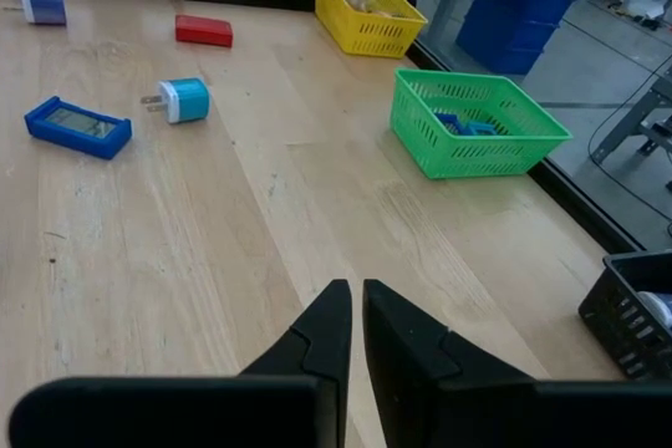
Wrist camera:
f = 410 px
Gust hitting the blue calculator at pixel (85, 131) on its outward-facing side: would it move right or left in the photo?
right
Would a sleeve tailored to the green tray at pixel (483, 98) be too loose on the blue calculator?
yes
To slide the green tray at pixel (483, 98) toward the centre of the photo, which side of it should I push, left or right?
right
